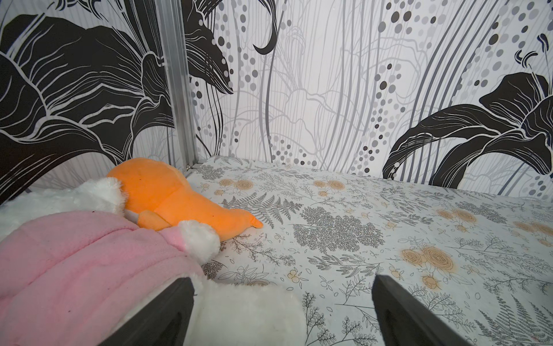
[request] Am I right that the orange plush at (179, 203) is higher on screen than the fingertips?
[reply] yes
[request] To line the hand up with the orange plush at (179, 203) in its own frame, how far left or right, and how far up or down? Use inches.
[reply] 5.2 left and 2.4 down
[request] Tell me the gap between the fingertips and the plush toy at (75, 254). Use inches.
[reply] 5.8
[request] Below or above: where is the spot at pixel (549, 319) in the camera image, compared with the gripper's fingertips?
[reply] below
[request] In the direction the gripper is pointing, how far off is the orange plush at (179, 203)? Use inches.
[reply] 5.9
